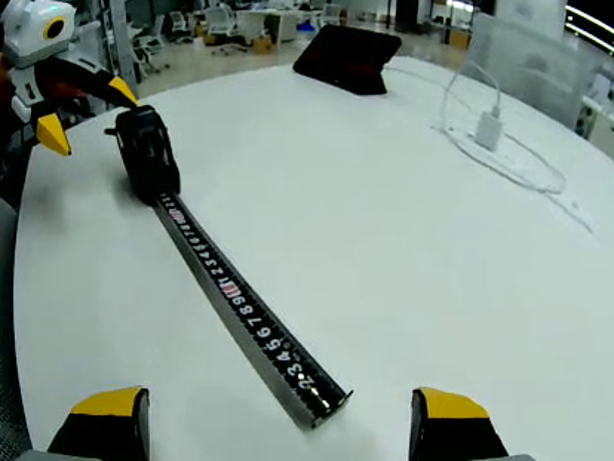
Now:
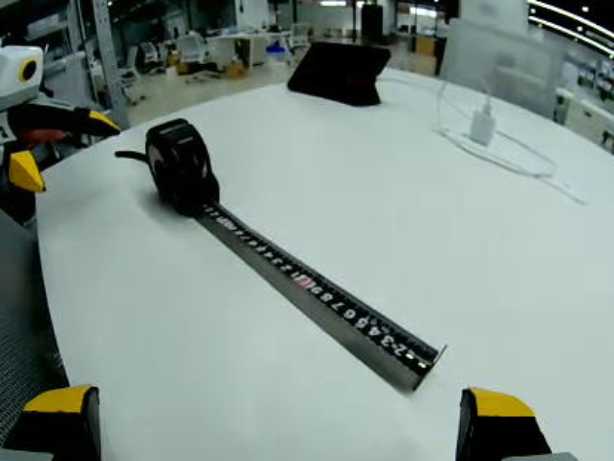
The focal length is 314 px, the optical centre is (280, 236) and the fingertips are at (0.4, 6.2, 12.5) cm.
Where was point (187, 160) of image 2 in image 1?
[145, 150]
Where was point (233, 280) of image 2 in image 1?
[171, 279]
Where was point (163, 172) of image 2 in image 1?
[131, 161]
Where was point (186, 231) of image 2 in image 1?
[142, 221]
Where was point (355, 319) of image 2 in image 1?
[267, 339]
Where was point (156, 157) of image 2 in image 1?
[121, 144]
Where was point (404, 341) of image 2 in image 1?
[312, 373]
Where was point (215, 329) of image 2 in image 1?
[141, 326]
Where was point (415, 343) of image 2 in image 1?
[323, 378]
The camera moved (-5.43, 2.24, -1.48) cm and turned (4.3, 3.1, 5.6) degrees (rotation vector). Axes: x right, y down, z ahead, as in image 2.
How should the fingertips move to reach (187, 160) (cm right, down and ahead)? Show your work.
In image 1: (145, 150)
Lens distortion: too large to triangulate
Depth by eye ≈ 27.3 cm
Right of the camera ≈ -8.5 cm
Down from the camera ≈ -6.9 cm
Offset = (right, down, depth) - fingertips = (-8.5, -6.9, 27.3) - (0.4, 6.2, 12.5) = (-8.9, -13.1, 14.8) cm
Between the fingers? no
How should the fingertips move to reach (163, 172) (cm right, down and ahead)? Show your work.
In image 1: (131, 161)
Lens distortion: too large to triangulate
Depth by eye ≈ 29.0 cm
Right of the camera ≈ -11.5 cm
Down from the camera ≈ -6.3 cm
Offset = (right, down, depth) - fingertips = (-11.5, -6.3, 29.0) - (0.4, 6.2, 12.5) = (-11.9, -12.5, 16.5) cm
Between the fingers? no
